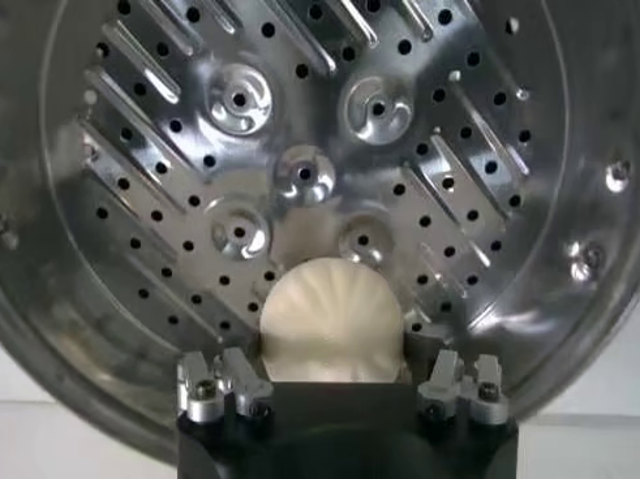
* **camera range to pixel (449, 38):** 21.3 centimetres
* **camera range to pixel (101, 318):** 25.4 centimetres
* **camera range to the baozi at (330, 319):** 23.3 centimetres
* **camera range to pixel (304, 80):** 22.0 centimetres
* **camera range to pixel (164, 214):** 24.7 centimetres
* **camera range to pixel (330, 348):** 23.1 centimetres
